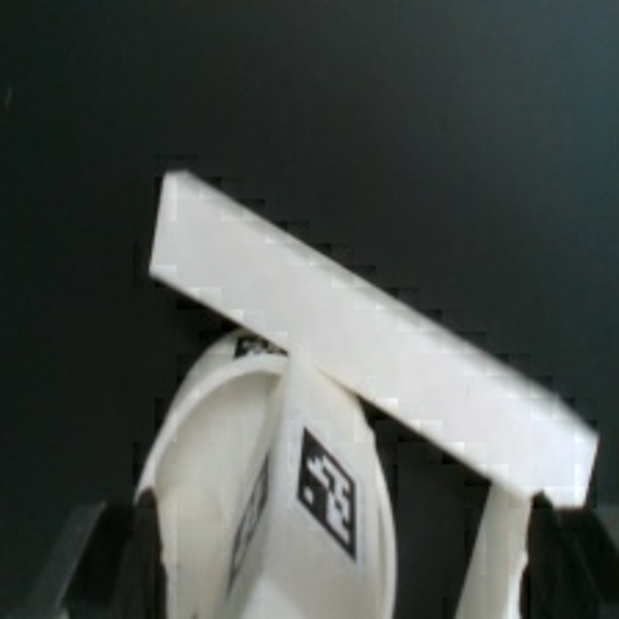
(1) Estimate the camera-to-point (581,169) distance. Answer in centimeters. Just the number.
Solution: 18.5
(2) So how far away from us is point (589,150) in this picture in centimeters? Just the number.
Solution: 18.5
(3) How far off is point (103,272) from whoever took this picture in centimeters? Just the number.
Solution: 17.8
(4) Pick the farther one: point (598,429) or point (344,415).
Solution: point (598,429)
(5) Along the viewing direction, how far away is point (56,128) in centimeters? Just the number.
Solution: 17.1
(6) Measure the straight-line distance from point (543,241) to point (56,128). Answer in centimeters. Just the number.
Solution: 20.1
